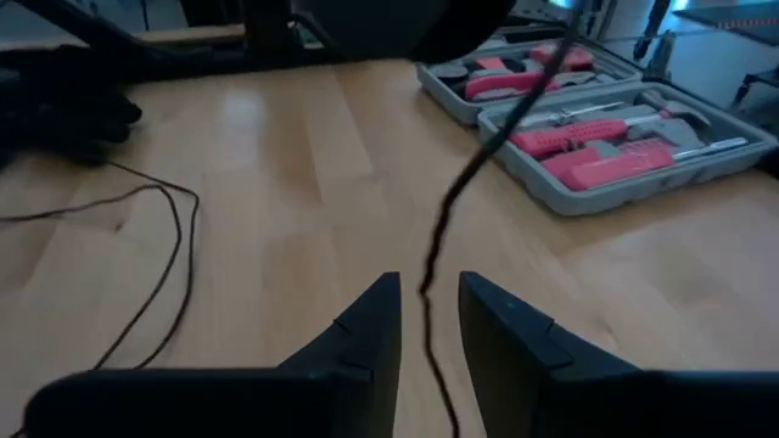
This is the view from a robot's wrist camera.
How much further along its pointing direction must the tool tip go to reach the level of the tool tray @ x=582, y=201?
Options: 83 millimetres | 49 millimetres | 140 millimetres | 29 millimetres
140 millimetres

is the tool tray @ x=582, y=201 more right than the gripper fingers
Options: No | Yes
Yes

